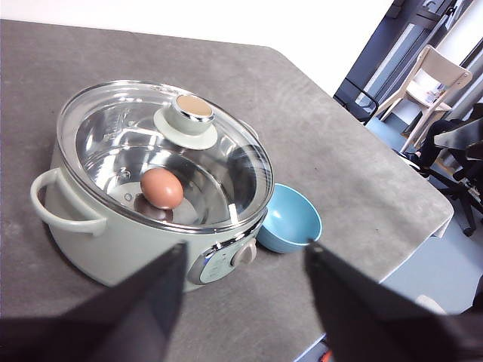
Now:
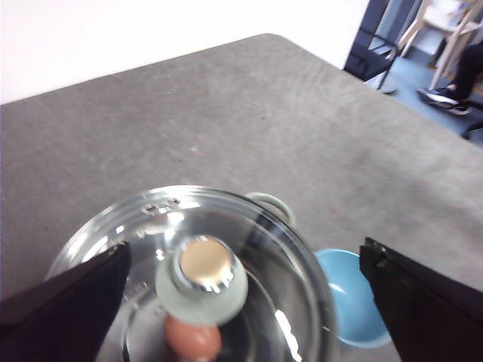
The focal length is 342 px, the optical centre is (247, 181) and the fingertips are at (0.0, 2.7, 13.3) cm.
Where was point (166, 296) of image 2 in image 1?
[160, 125]
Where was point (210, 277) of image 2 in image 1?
[194, 114]
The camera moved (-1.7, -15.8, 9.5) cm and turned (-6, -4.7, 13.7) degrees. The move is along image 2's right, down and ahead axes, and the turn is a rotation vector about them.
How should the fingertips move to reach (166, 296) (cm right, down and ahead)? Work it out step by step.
In image 1: (160, 125)
Lens distortion: small
Corrected for the turn = (160, 125) rotated by (6, 4.7, -13.7) degrees = (173, 108)
Parallax in y = 108 − 296 = -188 px
Pixels from centre = 108 − 181 = -73 px
Depth = (focal length × move down − pixels from centre × move ahead) / parallax = (342 × (-15.8) − (-73) × 9.5) / (-188) = (-5403.6 − (-693.5)) / (-188) = -4710.1 / (-188) = 25.1 cm
Right of the camera = (x − centre x) × depth / focal length = (166 − 247) × 25.1 / 342 = -5.9 cm
Down from the camera = (y − centre y) × depth / focal length = (296 − 181) × 25.1 / 342 = 8.4 cm
From the fingertips = (right, down, depth) − fingertips = (-5.9, 8.4, 25.1) − (0.0, 2.7, 13.3) = (-5.9, 5.7, 11.8) cm
Between the fingers? no
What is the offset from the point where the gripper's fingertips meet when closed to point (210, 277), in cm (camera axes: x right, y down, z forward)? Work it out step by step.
In image 1: (194, 114)
Lens distortion: small
Corrected for the turn = (194, 114) rotated by (6, 4.7, -13.7) degrees = (202, 89)
Parallax in y = 89 − 277 = -188 px
Pixels from centre = 89 − 181 = -92 px
Depth = (focal length × move down − pixels from centre × move ahead) / parallax = (342 × (-15.8) − (-92) × 9.5) / (-188) = (-5403.6 − (-874)) / (-188) = -4529.6 / (-188) = 24.1 cm
Right of the camera = (x − centre x) × depth / focal length = (210 − 247) × 24.1 / 342 = -2.6 cm
Down from the camera = (y − centre y) × depth / focal length = (277 − 181) × 24.1 / 342 = 6.8 cm
From the fingertips = (right, down, depth) − fingertips = (-2.6, 6.8, 24.1) − (0.0, 2.7, 13.3) = (-2.6, 4.1, 10.8) cm
Between the fingers? no
